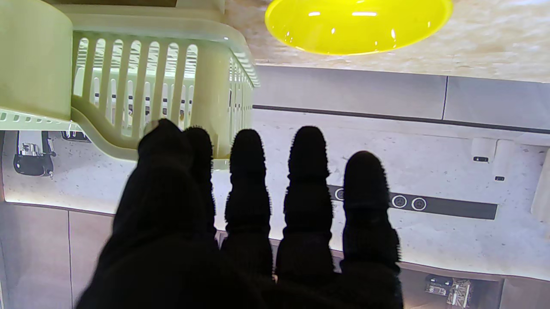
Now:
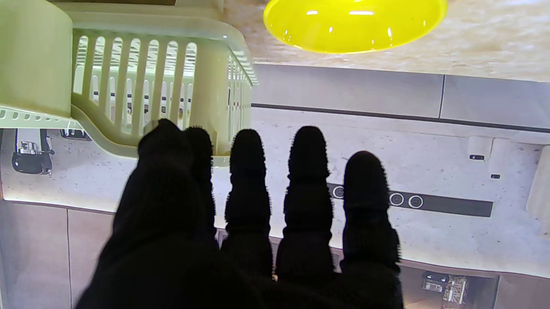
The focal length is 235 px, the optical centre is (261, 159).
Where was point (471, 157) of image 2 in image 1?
[474, 159]
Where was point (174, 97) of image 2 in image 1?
[175, 99]
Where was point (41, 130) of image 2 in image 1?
[42, 132]
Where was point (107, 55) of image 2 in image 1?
[107, 57]
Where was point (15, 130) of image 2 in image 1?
[17, 132]
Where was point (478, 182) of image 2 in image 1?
[482, 184]
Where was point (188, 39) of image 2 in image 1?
[189, 41]
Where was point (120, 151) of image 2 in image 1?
[120, 153]
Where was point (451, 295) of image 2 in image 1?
[455, 298]
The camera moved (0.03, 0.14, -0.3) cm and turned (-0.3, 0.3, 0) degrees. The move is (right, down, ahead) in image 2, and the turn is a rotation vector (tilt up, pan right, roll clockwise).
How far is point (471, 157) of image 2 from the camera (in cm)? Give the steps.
Match in image 1: (474, 159)
Lens distortion: small
Corrected for the turn = (474, 159) rotated by (0.3, -0.3, 0) degrees = (472, 158)
Shift in x = 472 - 471 = 1 px, too small to triangulate
Estimated depth ≈ 49.1 cm
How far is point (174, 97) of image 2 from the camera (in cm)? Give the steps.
Match in image 1: (175, 99)
Lens distortion: small
Corrected for the turn = (175, 99) rotated by (0.3, -0.3, 0) degrees = (173, 98)
Shift in x = 173 - 174 = -1 px, too small to triangulate
Estimated depth ≈ 23.7 cm
